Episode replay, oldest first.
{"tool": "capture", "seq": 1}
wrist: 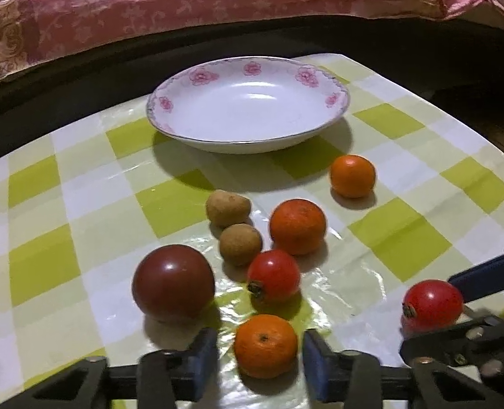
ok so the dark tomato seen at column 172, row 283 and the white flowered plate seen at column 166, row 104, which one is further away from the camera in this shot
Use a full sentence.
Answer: Seen from the camera, of the dark tomato seen at column 172, row 283 and the white flowered plate seen at column 166, row 104 the further one is the white flowered plate.
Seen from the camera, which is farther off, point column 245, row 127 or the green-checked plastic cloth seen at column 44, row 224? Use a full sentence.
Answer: Of point column 245, row 127 and the green-checked plastic cloth seen at column 44, row 224, the more remote from the camera is point column 245, row 127.
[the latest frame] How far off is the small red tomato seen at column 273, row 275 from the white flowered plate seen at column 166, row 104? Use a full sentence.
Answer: distance from the white flowered plate seen at column 166, row 104 to the small red tomato seen at column 273, row 275 is roughly 22.1 cm
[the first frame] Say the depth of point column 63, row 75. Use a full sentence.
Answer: Seen from the camera, point column 63, row 75 lies at a depth of 32.1 cm.
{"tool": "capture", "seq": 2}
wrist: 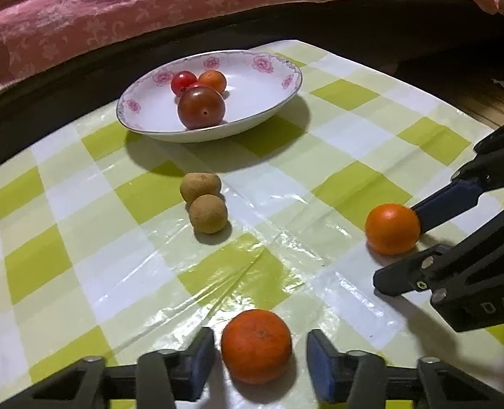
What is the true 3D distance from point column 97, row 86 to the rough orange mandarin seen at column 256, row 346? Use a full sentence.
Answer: Measured point to point, point column 97, row 86 and the rough orange mandarin seen at column 256, row 346 are 36.0 cm apart.
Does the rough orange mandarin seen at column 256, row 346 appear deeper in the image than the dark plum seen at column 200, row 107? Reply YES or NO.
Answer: NO
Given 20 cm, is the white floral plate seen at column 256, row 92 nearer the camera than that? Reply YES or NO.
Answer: NO
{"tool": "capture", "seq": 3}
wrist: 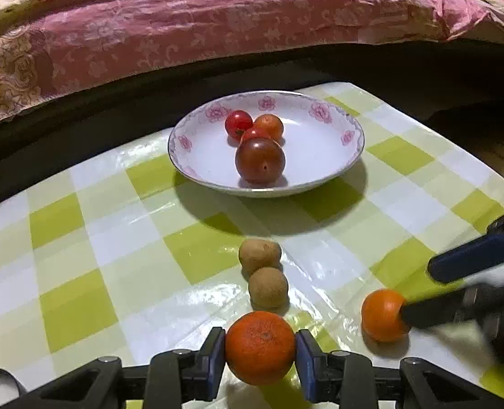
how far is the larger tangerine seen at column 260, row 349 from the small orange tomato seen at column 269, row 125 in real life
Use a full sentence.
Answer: The larger tangerine seen at column 260, row 349 lies at a distance from the small orange tomato seen at column 269, row 125 of about 24.5 cm.
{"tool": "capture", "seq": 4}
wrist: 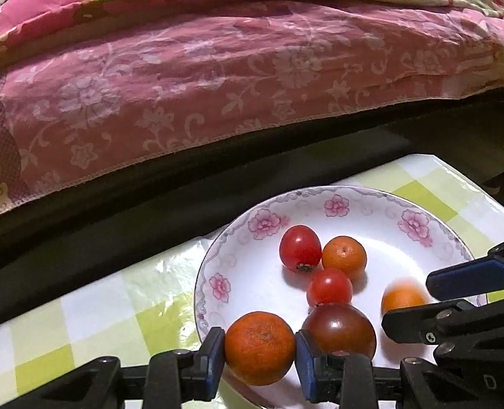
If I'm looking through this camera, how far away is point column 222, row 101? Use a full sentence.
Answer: The distance from the camera to point column 222, row 101 is 25.0 cm.
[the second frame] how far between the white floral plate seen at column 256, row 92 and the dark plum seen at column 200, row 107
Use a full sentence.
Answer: The white floral plate seen at column 256, row 92 and the dark plum seen at column 200, row 107 are 9.0 cm apart.
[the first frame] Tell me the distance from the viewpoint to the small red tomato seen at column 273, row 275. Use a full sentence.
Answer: The picture puts the small red tomato seen at column 273, row 275 at a depth of 16.8 cm.
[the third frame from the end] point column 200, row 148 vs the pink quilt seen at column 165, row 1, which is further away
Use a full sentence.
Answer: Between point column 200, row 148 and the pink quilt seen at column 165, row 1, the one lying at greater depth is the pink quilt seen at column 165, row 1.
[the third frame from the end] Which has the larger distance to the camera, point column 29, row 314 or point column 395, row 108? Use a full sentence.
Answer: Between point column 395, row 108 and point column 29, row 314, the one that lies farther from the camera is point column 395, row 108.
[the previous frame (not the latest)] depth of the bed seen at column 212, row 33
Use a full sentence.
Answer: Relative to the camera, the bed seen at column 212, row 33 sits at a depth of 36.6 cm.
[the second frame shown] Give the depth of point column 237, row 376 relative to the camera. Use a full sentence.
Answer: The picture puts point column 237, row 376 at a depth of 13.6 cm.
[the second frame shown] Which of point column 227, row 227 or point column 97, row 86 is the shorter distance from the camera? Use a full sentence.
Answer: Looking at point column 227, row 227 and point column 97, row 86, the camera sits closer to point column 227, row 227.
